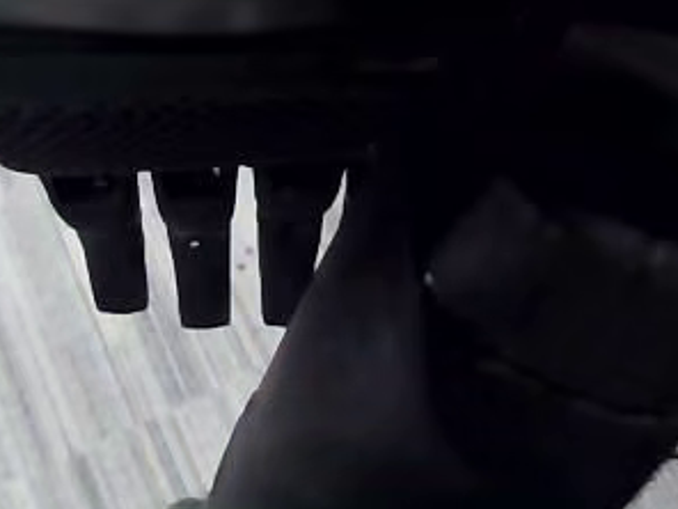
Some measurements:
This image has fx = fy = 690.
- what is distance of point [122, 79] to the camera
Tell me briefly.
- Point [122, 79] is at a depth of 5.3 centimeters.
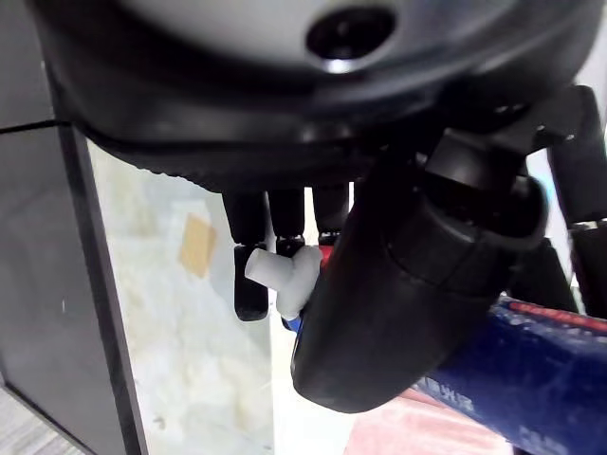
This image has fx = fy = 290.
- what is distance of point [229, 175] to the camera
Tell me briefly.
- Point [229, 175] is at a depth of 8.0 centimeters.
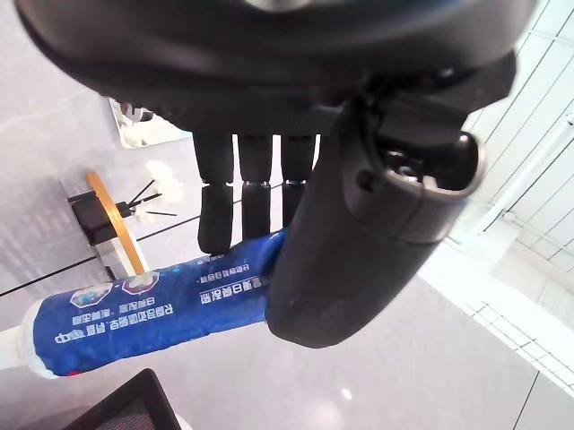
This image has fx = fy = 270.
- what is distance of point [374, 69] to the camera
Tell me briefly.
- Point [374, 69] is at a depth of 4.6 centimeters.
